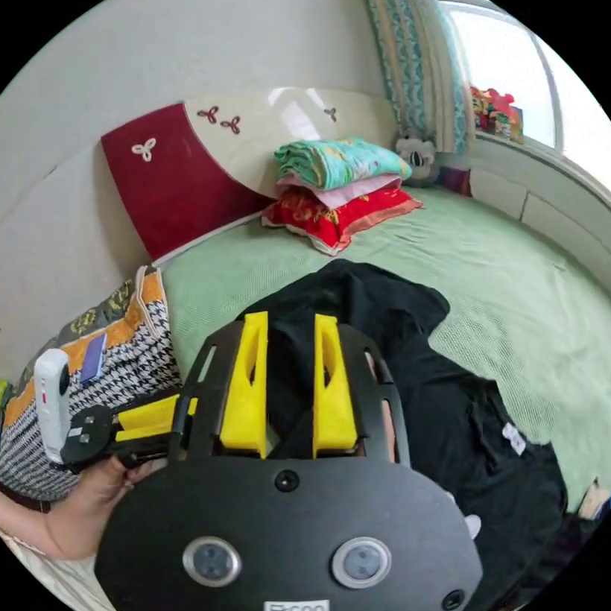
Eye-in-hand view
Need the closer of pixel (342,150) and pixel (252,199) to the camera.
pixel (342,150)

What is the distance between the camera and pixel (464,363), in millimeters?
322

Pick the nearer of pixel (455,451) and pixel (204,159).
pixel (455,451)

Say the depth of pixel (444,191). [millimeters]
1124

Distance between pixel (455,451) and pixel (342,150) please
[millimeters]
924

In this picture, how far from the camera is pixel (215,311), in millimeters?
509

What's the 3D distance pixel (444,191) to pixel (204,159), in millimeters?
1422

